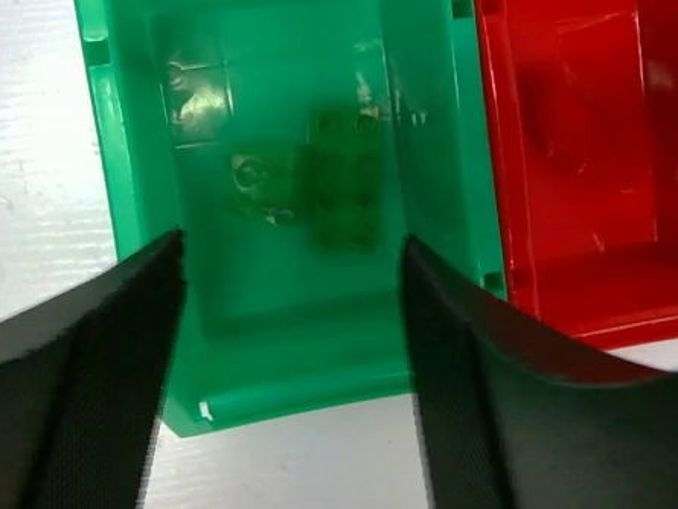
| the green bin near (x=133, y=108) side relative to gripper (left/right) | left |
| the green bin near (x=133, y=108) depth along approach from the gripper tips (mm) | 52 |
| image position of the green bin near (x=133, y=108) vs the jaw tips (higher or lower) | higher |
